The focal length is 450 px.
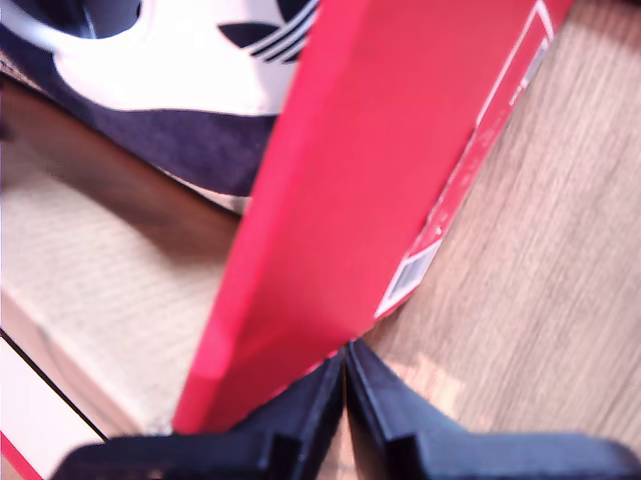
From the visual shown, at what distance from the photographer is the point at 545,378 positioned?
0.158 metres

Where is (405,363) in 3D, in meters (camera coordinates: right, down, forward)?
(0.030, 0.047, 0.184)

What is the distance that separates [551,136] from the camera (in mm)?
147

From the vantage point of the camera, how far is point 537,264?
0.506ft

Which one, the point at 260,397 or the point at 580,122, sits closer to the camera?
the point at 260,397

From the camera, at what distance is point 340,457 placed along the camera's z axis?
20.2cm

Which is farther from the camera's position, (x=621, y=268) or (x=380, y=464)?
(x=621, y=268)

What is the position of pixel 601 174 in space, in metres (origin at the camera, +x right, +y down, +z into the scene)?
(0.083, -0.023, 0.141)

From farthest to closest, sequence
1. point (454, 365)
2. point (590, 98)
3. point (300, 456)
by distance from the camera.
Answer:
point (454, 365), point (590, 98), point (300, 456)

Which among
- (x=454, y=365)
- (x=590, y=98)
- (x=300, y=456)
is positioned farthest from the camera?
(x=454, y=365)

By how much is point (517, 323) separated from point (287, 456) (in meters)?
0.120

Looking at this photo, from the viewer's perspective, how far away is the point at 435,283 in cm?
17.3

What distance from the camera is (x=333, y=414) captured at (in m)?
0.103

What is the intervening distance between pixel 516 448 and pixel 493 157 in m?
0.121

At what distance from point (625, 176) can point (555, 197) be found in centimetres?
2.0

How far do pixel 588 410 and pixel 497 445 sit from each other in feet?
0.398

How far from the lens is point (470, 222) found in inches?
6.43

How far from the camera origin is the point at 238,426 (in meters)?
0.083

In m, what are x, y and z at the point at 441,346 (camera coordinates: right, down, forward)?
(0.042, 0.038, 0.176)

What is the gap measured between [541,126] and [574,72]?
0.018 meters

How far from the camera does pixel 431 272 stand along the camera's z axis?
17.3cm

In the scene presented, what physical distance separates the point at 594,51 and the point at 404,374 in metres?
0.131

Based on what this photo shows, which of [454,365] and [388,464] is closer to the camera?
[388,464]
